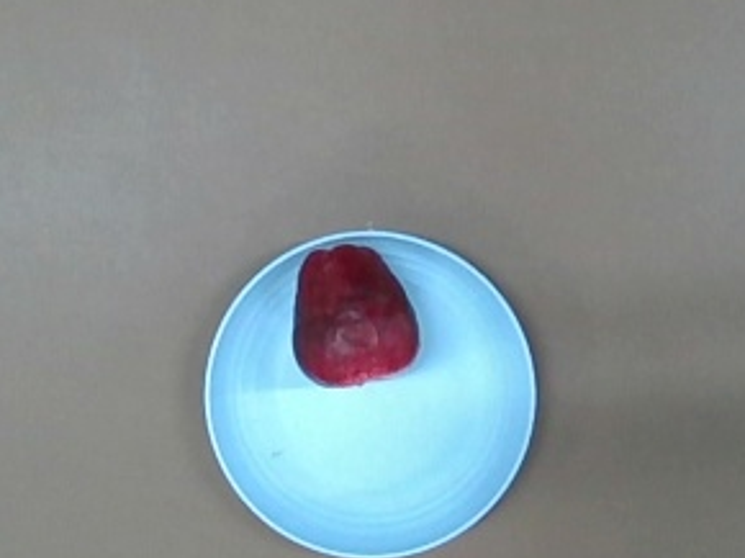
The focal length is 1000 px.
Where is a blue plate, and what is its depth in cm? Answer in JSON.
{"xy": [391, 466], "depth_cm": 61.7}
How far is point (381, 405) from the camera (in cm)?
61.6
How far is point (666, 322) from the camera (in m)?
0.620
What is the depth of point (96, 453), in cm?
62.6
